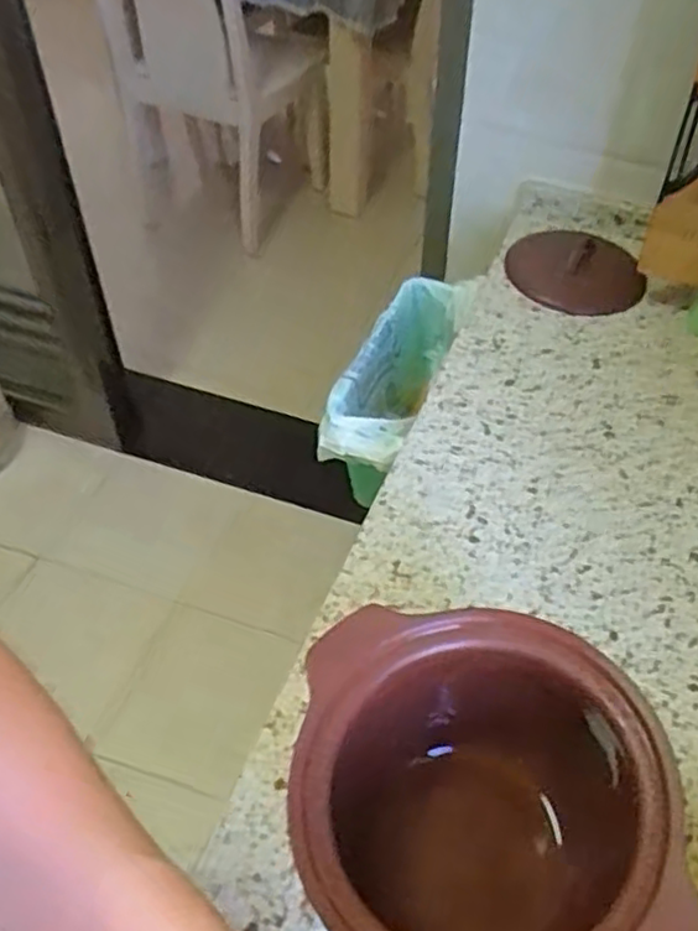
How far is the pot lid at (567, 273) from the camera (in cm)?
94.1
